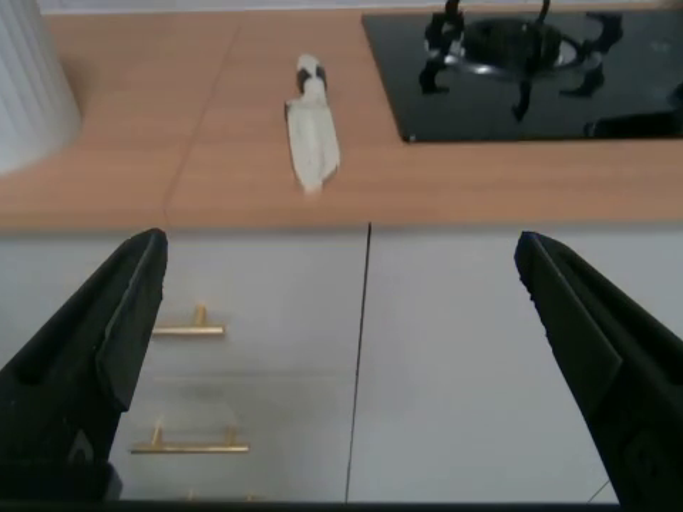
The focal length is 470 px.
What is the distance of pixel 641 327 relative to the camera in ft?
0.299

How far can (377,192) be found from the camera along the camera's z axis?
35.9cm

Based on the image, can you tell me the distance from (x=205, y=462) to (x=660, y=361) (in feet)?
2.340

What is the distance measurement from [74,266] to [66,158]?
0.303 feet

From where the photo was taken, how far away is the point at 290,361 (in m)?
0.508

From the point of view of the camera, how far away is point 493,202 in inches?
14.18

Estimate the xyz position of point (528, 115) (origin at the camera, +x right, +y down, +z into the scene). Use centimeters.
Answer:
(18.2, -13.7, 46.5)

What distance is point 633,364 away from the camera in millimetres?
84

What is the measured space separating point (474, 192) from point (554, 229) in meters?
0.075

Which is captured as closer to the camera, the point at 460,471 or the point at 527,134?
the point at 527,134

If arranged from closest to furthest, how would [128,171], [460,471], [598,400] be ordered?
1. [598,400]
2. [128,171]
3. [460,471]

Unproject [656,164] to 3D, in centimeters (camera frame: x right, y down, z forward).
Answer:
(26.7, -7.8, 41.1)

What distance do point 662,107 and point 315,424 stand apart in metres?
0.531

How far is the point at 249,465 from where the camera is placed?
2.299ft

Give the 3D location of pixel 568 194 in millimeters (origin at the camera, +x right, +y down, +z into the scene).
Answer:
(176, -48, 374)

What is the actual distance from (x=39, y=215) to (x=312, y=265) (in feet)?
0.705

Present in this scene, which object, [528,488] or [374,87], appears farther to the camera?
[528,488]

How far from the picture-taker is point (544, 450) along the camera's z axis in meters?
0.718

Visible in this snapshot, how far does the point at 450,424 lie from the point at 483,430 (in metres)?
0.052

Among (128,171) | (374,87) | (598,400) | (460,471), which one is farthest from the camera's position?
(460,471)

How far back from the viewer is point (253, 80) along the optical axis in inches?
20.62

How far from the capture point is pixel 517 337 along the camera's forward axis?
1.640 ft
